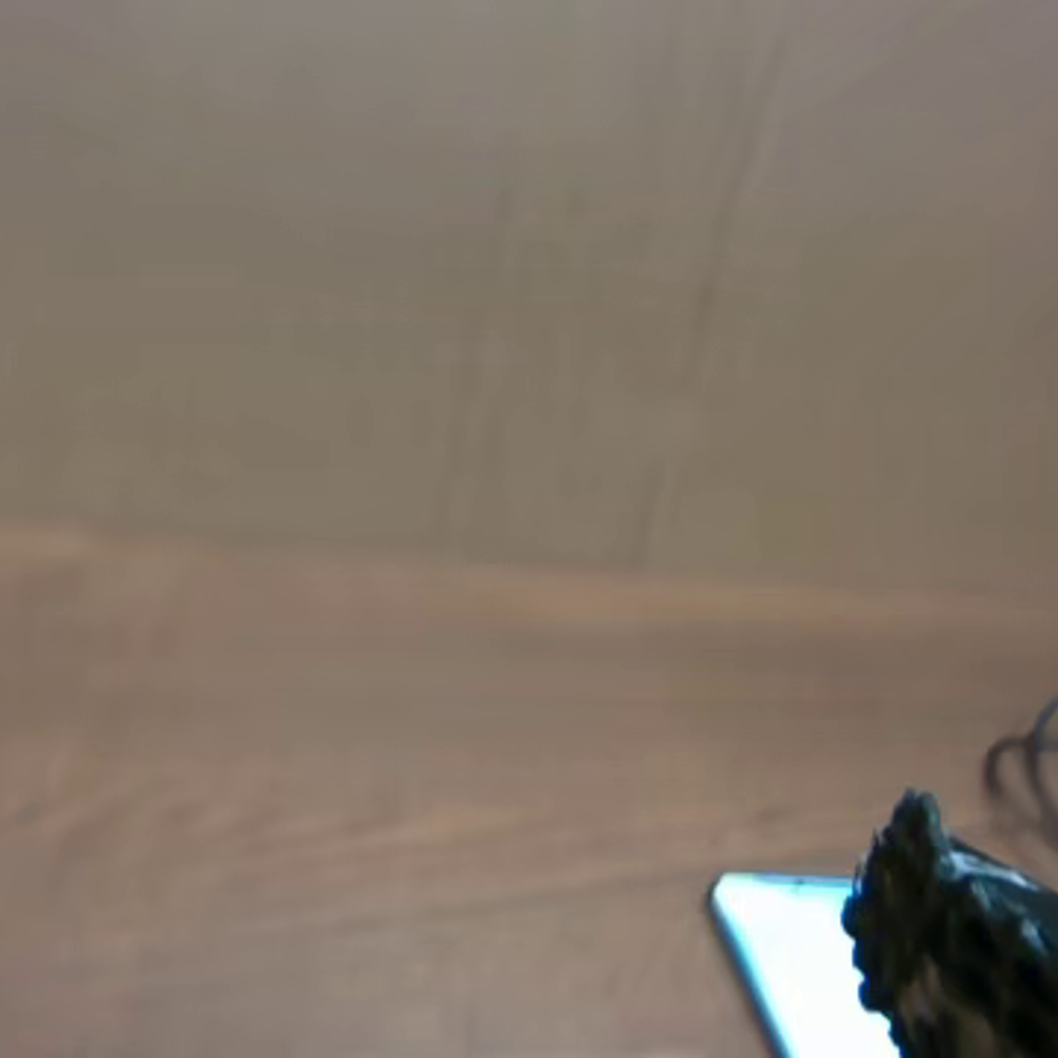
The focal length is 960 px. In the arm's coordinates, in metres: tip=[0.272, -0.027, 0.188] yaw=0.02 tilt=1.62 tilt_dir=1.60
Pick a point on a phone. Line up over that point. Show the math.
Phone: pixel (771, 909)
Where the gripper would land: below the picture
Offset right in the picture ≈ 0.173 m
Offset up in the picture ≈ 0.213 m
Picture right, in the arm's axes = (cos(yaw), sin(yaw)) = (cos(0.02), sin(0.02)) = (1.000, 0.020)
Picture up, in the arm's axes = (-sin(yaw), cos(yaw)) = (-0.020, 1.000)
Move = offset right × picture right + offset up × picture up = 0.173 × (1.000, 0.020) + 0.213 × (-0.020, 1.000) = (0.169, 0.216) m
Target = tip + move = (0.272, -0.027) + (0.169, 0.216) = (0.441, 0.189) m
Length of the move = √(0.169² + 0.216²) = 0.274 m
Lined up already (within 0.02 m)? 0.274 ≥ 0.02, so no
